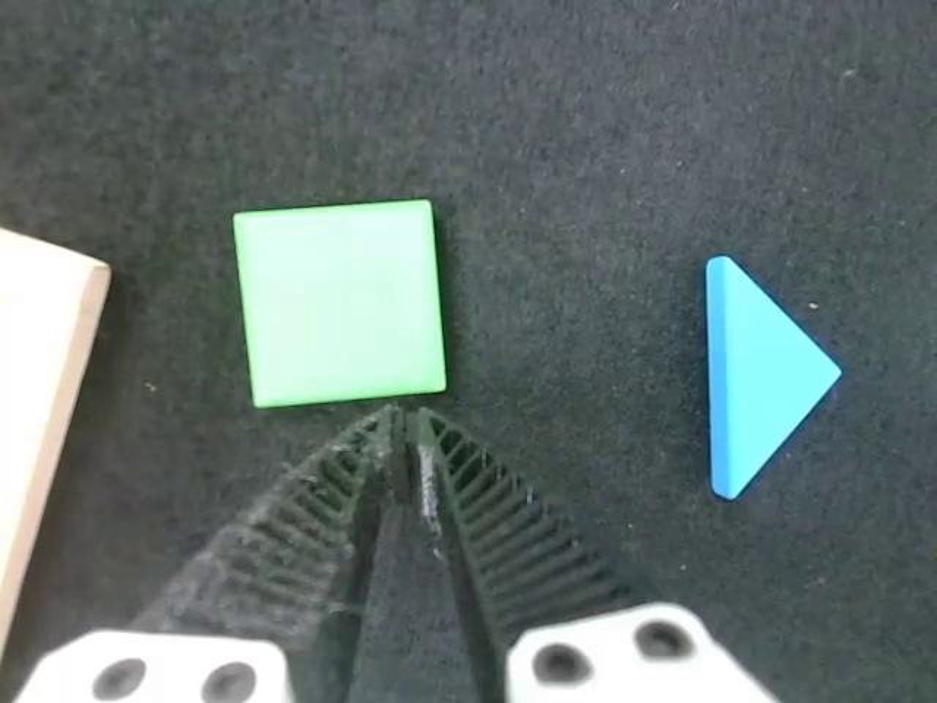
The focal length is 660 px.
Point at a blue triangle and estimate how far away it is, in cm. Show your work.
Location: (756, 374)
Edge pixels: (707, 379), (840, 375)
Span in pixels = sqrt((840 - 707)^2 + (379 - 375)^2) = 133 px
Actual span: about 2.5 cm
Depth = focal length * actual span / span in pixels = 660 * 2.5 / 133 = 12.4 cm
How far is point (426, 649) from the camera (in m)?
0.14
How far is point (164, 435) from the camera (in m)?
0.13
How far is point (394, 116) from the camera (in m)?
0.13
